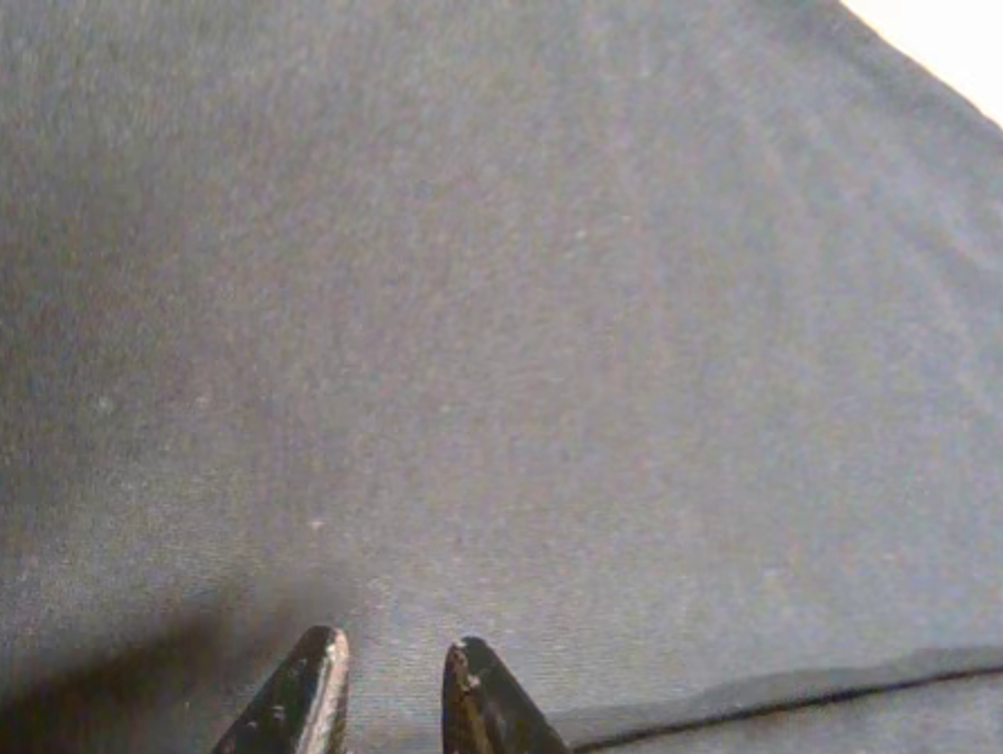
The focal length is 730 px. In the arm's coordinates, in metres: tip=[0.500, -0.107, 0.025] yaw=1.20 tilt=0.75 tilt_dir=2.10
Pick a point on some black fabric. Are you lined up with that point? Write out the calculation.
Black fabric: at (540, 327)
Spot straight below the gripper: (303, 627)
Offset right in the picture ~ 0.050 m
Offset up in the picture ~ 0.055 m
Picture right, in the arm's axes = (cos(yaw), sin(yaw)) = (cos(1.20), sin(1.20)) = (0.362, 0.932)
Picture up, in the arm's axes = (-sin(yaw), cos(yaw)) = (-0.932, 0.362)
Move = offset right * picture right + offset up * picture up = 0.050 * (0.362, 0.932) + 0.055 * (-0.932, 0.362) = (-0.033, 0.067) m
Goal = tip + move = (0.500, -0.107) + (-0.033, 0.067) = (0.467, -0.040) m
Length of the move = sqrt((-0.033)**2 + 0.067**2) = 0.075 m
Lined up (within 0.02 m)? 0.075 >= 0.02, so no
